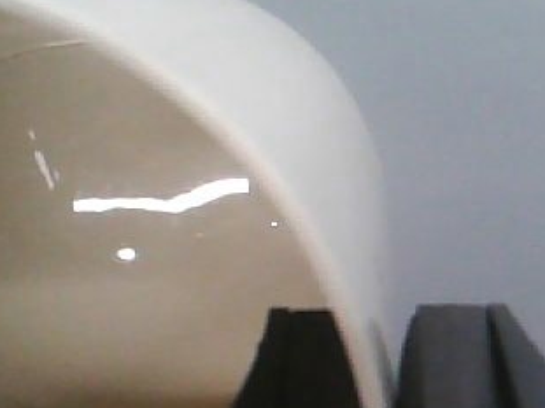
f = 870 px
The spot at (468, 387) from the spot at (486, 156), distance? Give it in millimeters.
992 mm or so.
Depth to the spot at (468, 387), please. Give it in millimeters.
Around 94 mm.
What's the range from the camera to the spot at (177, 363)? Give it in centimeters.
Roughly 18.1 cm.
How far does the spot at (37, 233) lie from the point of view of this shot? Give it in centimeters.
Somewhere near 18.4 cm.
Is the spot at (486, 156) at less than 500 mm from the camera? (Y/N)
N
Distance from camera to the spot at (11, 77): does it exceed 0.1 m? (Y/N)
Y
